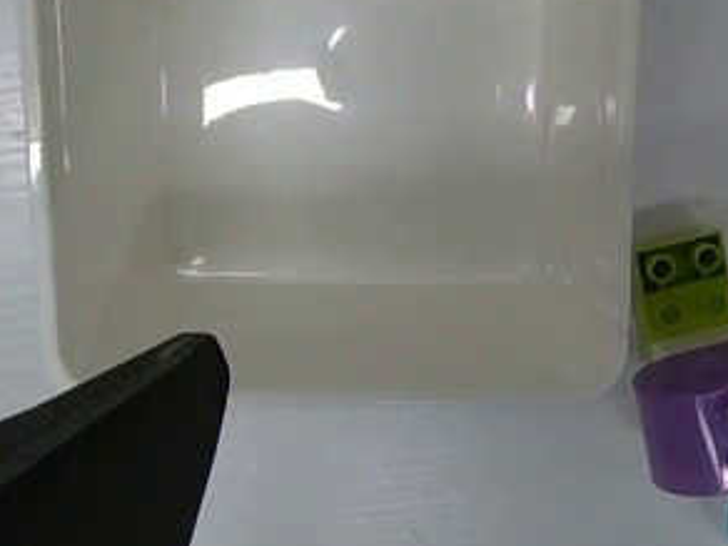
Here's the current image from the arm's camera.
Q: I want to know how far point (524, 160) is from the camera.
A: 0.33 m
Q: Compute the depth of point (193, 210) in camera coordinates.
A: 0.33 m
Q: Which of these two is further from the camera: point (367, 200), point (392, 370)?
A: Point (367, 200)
